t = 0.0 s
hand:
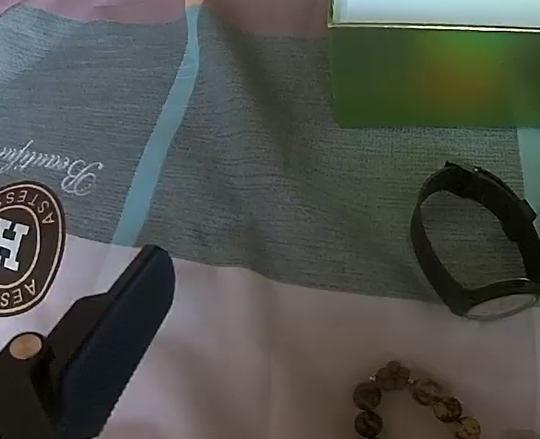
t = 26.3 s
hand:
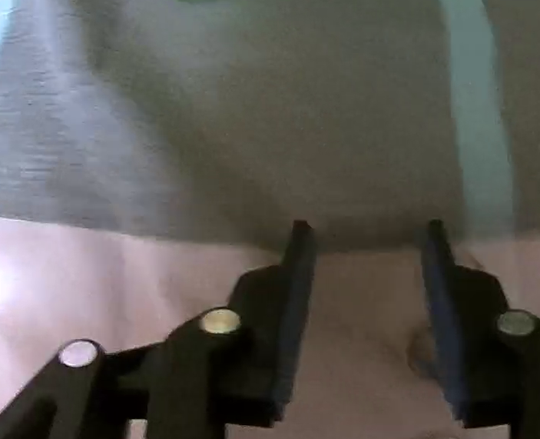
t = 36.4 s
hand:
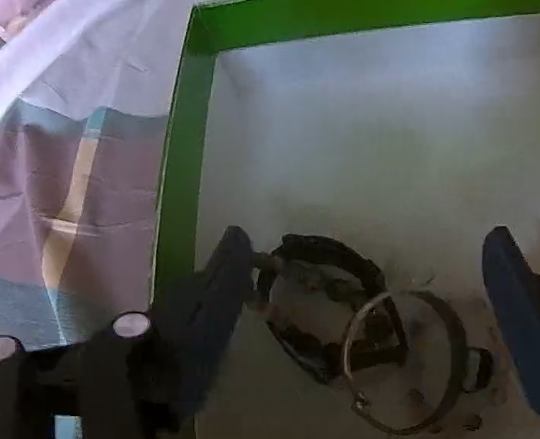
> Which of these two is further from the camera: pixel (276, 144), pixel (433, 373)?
Between pixel (276, 144) and pixel (433, 373), the one lying at greater depth is pixel (276, 144).
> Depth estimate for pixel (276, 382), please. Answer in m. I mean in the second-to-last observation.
Looking through the camera, pixel (276, 382) is about 0.074 meters away.
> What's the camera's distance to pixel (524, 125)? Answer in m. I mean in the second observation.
The range from the camera to pixel (524, 125) is 0.130 meters.
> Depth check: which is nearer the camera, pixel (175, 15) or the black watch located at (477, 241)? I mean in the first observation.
The nearer to the camera, of pixel (175, 15) and the black watch located at (477, 241), is the black watch located at (477, 241).
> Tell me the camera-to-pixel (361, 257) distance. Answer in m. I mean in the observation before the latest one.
The camera is separated from pixel (361, 257) by 0.136 meters.
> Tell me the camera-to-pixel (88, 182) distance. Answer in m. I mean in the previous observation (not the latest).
Pixel (88, 182) appears at a camera distance of 0.155 meters.
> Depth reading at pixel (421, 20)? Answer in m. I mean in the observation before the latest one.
Along the camera's viewing axis, pixel (421, 20) is 0.140 meters out.
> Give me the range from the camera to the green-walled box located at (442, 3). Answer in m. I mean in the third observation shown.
The depth of the green-walled box located at (442, 3) is 0.198 meters.
